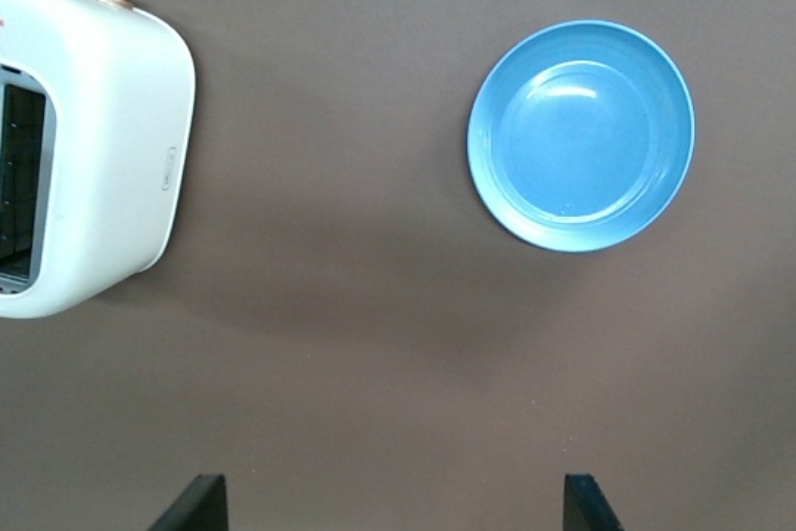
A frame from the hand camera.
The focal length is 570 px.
In gripper coordinates, how is the blue plate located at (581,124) offset from the fingertips? In millimetres, please.
Answer: right by 142mm, up by 162mm, forward by 365mm
Which way to the white toaster from the tool tip, left or right?
Answer: left
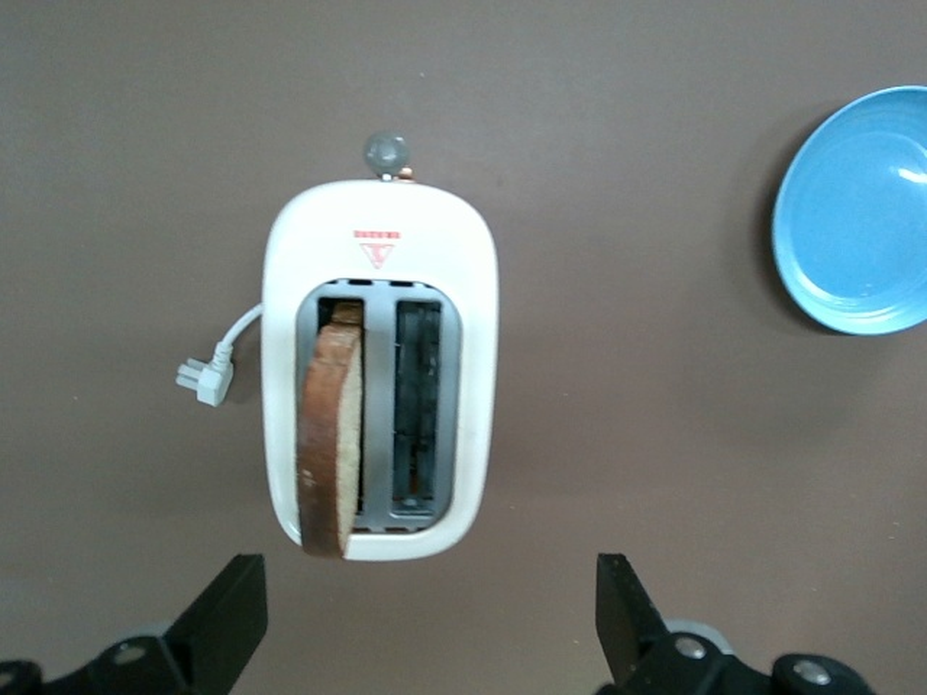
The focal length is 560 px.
In gripper coordinates, how is the slice offset from the fingertips? In millimetres, please.
Answer: left by 50mm, up by 39mm, forward by 90mm
